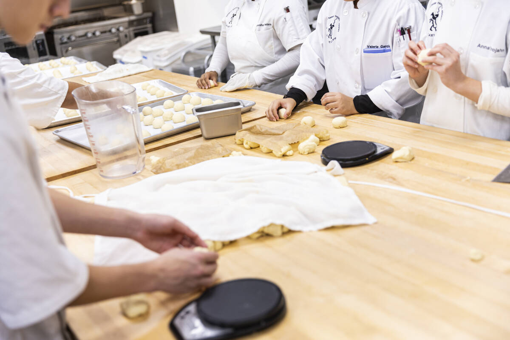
* **3D dist the white cloth towel seen at <233, 201> to the plastic measuring pitcher seen at <112, 127>:** 42 centimeters.
* **depth at the metal baking tray seen at <155, 133>:** 203 centimeters.
* **camera range to the plastic measuring pitcher:** 172 centimeters.
* **the surface at <472, 160> depth (from camera):** 164 centimeters.
* **the black digital scale seen at <354, 153> depth:** 169 centimeters.
